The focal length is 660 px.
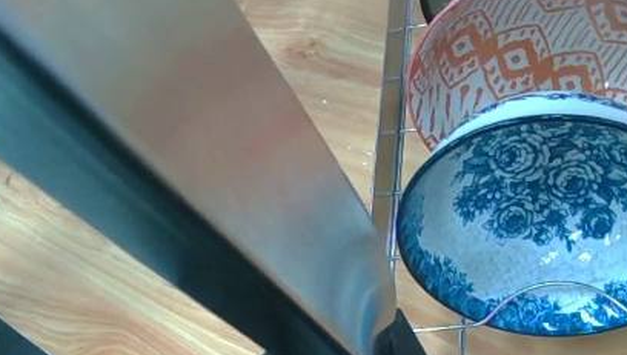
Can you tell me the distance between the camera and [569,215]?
26.8cm

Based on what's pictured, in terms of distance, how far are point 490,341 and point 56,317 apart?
0.298m

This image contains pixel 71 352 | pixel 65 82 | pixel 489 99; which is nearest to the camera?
pixel 65 82

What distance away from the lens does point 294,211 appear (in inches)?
3.27

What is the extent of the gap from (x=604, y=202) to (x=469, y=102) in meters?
0.072

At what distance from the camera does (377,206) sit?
0.399 metres

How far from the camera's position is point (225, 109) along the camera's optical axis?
2.84 inches

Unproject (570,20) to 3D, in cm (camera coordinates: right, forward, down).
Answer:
(11.0, 27.7, -6.7)

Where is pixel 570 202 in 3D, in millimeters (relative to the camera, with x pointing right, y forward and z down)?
(107, 265, 10)

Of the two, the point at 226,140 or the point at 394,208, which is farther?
the point at 394,208

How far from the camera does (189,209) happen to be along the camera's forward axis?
0.207 ft

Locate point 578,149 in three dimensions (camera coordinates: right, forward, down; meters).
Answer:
(0.104, 0.250, -0.011)

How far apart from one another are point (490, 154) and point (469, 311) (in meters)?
0.072

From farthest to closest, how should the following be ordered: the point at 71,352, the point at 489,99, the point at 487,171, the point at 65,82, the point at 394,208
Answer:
the point at 71,352 > the point at 394,208 > the point at 489,99 > the point at 487,171 > the point at 65,82

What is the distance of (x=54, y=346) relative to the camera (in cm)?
44.8

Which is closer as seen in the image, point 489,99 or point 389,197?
point 489,99

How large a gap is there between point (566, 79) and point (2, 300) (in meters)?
0.414

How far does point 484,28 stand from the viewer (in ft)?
0.929

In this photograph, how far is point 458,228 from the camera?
0.275m

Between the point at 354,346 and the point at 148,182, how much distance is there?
0.045 meters

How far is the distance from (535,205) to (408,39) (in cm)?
22.1

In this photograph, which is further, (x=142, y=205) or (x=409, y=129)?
(x=409, y=129)

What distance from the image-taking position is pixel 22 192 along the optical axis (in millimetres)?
549
